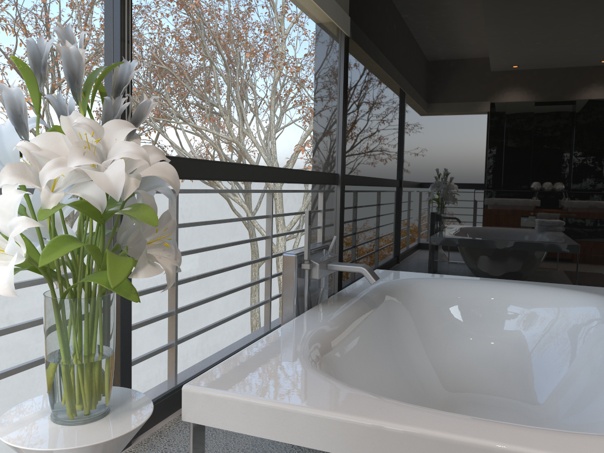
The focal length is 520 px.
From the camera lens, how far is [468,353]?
258 cm

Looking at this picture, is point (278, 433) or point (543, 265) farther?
point (543, 265)

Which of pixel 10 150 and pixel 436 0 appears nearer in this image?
pixel 10 150

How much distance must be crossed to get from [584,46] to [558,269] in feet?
5.11

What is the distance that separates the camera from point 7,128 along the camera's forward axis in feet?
3.28

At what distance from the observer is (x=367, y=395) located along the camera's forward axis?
1.18 m

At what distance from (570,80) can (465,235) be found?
1302 mm

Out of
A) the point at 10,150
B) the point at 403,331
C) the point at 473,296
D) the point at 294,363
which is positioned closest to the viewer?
the point at 10,150

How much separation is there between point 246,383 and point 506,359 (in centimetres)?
172

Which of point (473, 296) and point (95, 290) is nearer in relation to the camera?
point (95, 290)

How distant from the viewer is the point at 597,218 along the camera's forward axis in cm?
364

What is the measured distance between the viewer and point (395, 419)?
3.48 ft

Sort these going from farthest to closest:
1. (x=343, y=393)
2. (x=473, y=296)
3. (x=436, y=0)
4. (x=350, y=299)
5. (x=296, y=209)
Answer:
(x=296, y=209), (x=436, y=0), (x=473, y=296), (x=350, y=299), (x=343, y=393)

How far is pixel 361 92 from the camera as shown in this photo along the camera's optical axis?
4.19 metres

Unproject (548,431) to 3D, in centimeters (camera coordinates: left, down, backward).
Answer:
(-48, 41, -102)

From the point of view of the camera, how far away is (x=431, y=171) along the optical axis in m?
4.03

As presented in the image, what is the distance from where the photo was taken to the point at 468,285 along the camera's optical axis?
8.85 feet

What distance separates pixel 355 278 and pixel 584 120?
204 cm

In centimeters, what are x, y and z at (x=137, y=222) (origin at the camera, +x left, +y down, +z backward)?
(31, 0, -99)

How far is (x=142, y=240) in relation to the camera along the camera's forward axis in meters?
1.02

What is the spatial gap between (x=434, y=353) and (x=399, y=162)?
1.93m

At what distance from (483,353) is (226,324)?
1.68 metres

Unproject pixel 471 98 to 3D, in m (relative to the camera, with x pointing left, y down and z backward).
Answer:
(-1.26, -0.92, -3.89)
